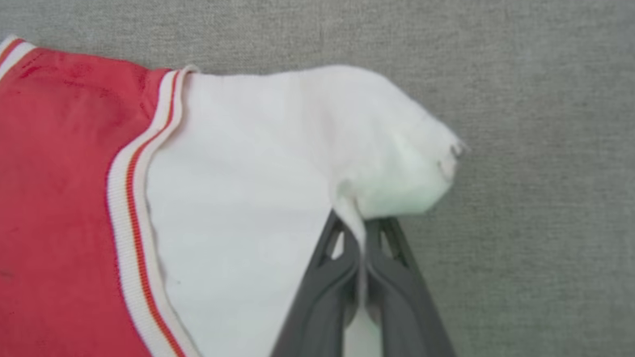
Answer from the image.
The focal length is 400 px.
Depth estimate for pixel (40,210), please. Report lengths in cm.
I'd estimate 17.4cm.

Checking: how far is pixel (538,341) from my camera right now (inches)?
Roughly 5.3in.

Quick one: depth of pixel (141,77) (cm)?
The depth is 18.2cm.

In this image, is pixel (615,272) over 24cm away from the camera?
No.

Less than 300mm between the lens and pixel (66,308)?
Yes.

